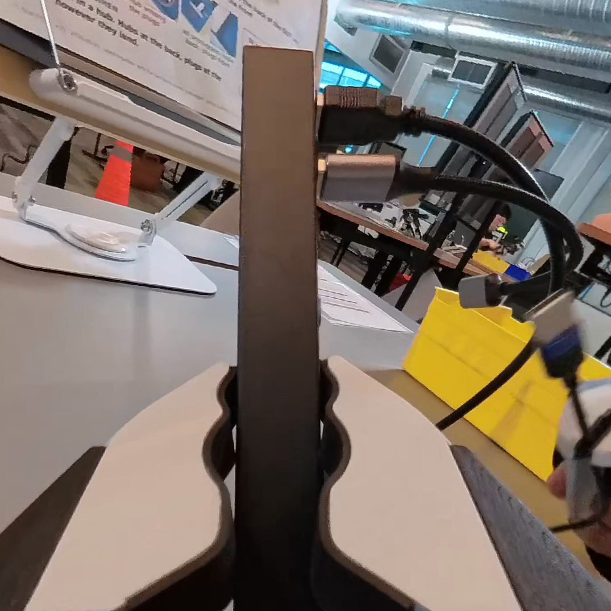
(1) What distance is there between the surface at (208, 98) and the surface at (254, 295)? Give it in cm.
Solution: ~34.8 cm
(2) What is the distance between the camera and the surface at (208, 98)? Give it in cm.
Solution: ~42.0 cm
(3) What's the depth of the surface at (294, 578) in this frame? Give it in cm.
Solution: ~9.7 cm
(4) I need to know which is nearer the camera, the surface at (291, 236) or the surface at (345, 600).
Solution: the surface at (345, 600)
